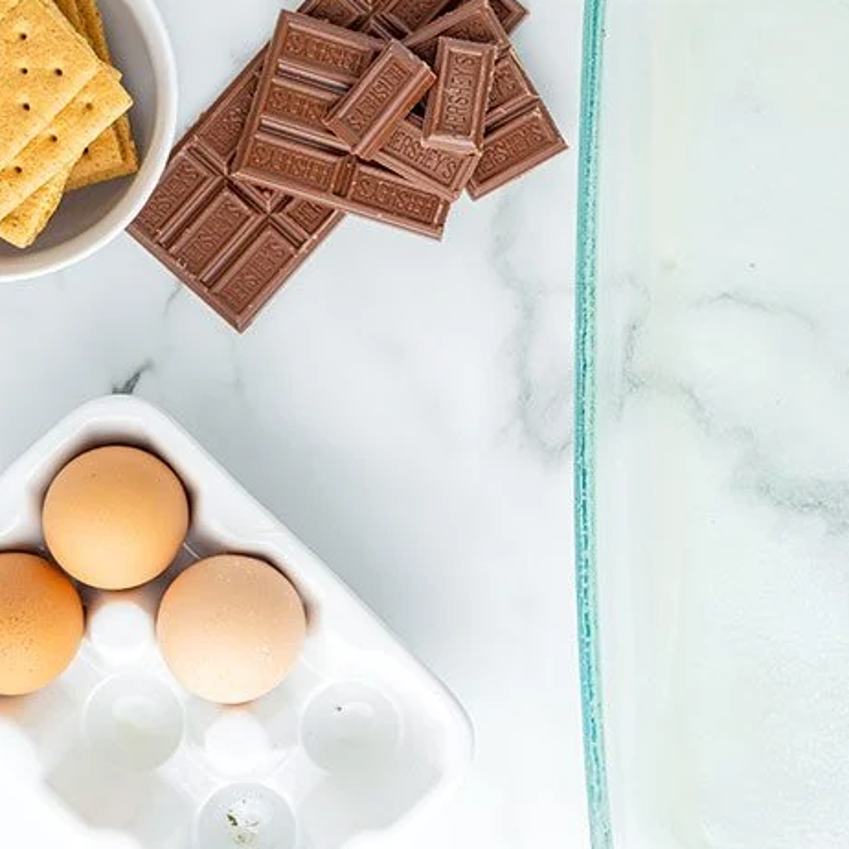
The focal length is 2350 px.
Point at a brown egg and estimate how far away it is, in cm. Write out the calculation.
Pixel: (230, 629)
Endpoints: (177, 677), (287, 579)
Apparent size = √((287 - 177)² + (677 - 579)²) = 147 px
Actual size ≈ 4.2 cm
Distance from the camera = focal length × actual size / apparent size = 2350 × 4.2 / 147 = 67.1 cm
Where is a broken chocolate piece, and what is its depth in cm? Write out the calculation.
Pixel: (381, 100)
Endpoints: (344, 144), (416, 57)
Apparent size = √((416 - 344)² + (144 - 57)²) = 113 px
Actual size ≈ 3.4 cm
Distance from the camera = focal length × actual size / apparent size = 2350 × 3.4 / 113 = 70.7 cm
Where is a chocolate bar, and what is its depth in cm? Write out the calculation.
Pixel: (226, 217)
Endpoints: (206, 113), (249, 324)
Apparent size = √((249 - 206)² + (324 - 113)²) = 215 px
Actual size ≈ 6.5 cm
Distance from the camera = focal length × actual size / apparent size = 2350 × 6.5 / 215 = 71.0 cm
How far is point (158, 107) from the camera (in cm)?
66.8
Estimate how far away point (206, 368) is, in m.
0.717
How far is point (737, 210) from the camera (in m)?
0.712
